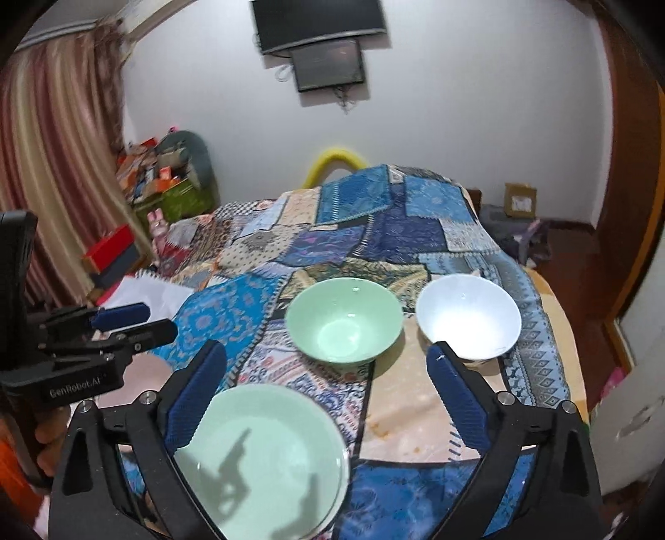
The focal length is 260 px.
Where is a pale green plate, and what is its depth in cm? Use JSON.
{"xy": [266, 461], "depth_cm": 20.9}
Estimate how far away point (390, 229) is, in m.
0.58
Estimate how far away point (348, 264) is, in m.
0.49
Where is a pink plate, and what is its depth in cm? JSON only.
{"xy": [144, 369], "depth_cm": 29.7}
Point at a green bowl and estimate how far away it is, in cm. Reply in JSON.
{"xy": [343, 320], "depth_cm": 36.5}
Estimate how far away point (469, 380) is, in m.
0.07
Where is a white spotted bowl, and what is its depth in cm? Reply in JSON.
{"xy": [469, 317], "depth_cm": 31.9}
